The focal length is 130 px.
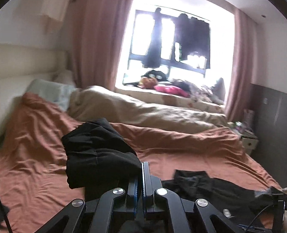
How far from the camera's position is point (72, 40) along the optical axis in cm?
112.8

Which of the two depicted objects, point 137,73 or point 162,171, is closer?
point 162,171

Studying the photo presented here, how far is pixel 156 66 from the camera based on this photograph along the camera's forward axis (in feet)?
5.916

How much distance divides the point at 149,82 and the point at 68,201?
1709mm

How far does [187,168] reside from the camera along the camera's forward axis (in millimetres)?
588

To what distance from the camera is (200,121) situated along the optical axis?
1.015 metres

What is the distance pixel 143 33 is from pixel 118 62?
0.744m

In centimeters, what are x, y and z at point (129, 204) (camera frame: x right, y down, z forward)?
(-0.8, 5.4, 6.8)

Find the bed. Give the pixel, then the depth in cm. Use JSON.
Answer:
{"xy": [30, 164], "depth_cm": 39.4}

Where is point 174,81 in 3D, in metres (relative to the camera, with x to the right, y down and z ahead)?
(0.430, -0.492, 1.763)

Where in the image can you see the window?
[171,43]

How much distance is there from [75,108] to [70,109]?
38 mm

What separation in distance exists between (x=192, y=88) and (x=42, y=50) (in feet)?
5.968

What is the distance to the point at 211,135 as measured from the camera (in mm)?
816

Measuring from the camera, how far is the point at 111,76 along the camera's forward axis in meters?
1.346

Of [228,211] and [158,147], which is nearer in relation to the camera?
[228,211]

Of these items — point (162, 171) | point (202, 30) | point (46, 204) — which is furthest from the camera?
point (202, 30)

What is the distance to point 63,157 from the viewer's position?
502 mm

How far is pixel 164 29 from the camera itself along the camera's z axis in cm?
160.4
